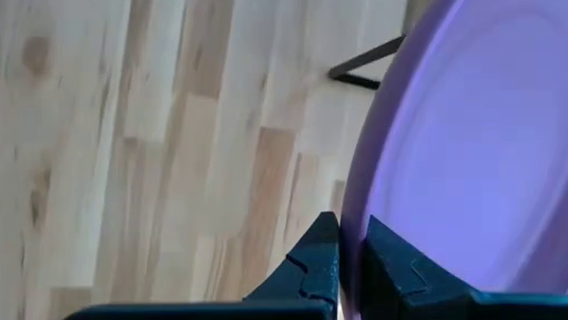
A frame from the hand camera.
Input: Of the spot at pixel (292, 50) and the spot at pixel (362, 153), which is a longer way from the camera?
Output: spot at pixel (292, 50)
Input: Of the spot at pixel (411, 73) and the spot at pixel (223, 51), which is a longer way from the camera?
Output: spot at pixel (223, 51)
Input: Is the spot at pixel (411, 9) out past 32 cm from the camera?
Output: Yep
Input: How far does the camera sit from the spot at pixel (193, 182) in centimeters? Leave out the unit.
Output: 36.2
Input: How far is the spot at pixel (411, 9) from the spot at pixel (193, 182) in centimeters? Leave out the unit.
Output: 30.7
